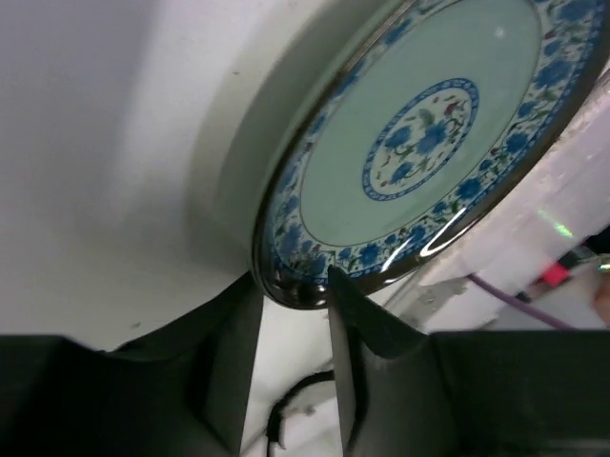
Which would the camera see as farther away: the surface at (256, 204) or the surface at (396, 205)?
surface at (396, 205)
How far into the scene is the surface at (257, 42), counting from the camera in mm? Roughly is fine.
79
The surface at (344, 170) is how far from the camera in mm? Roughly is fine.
124
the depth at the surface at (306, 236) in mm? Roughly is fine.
140
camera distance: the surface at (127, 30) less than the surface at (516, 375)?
nope
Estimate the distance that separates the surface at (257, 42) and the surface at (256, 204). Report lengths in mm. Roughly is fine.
48
